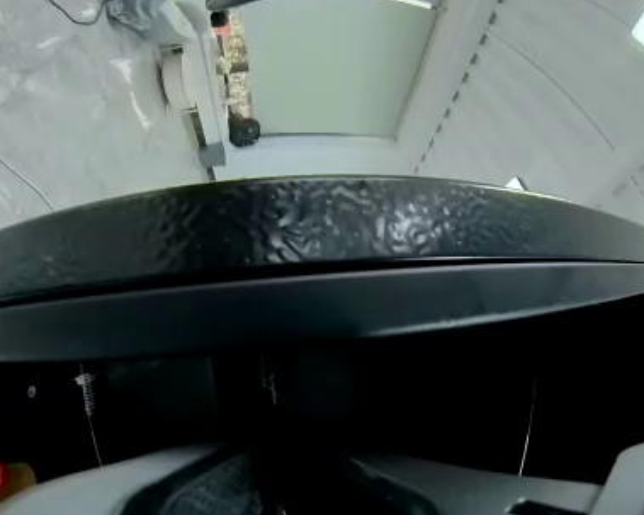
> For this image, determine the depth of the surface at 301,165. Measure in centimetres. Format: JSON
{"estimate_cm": 349.2}
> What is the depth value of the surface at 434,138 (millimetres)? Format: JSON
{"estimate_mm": 3272}
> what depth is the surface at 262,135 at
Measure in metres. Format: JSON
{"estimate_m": 3.231}
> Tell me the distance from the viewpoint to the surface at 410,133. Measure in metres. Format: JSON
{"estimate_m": 3.324}
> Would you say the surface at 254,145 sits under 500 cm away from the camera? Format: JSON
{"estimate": true}
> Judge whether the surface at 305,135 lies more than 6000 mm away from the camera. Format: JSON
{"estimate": false}
